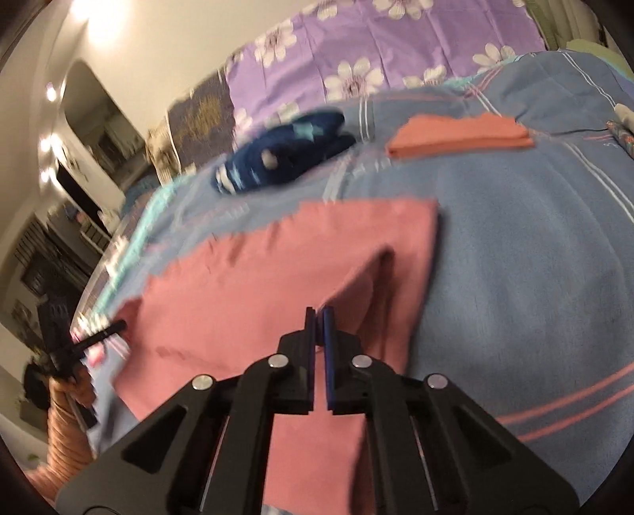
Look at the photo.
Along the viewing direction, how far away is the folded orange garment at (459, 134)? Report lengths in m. Roughly 0.233 meters from the viewpoint.
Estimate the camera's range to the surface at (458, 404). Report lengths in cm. Its depth is about 5.4 centimeters.
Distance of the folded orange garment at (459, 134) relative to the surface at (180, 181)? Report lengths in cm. Roughly 89.7 centimeters.
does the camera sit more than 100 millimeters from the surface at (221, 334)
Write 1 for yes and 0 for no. 1
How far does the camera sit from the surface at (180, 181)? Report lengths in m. I'd estimate 0.797 meters.
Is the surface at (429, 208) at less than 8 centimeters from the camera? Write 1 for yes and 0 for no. 0
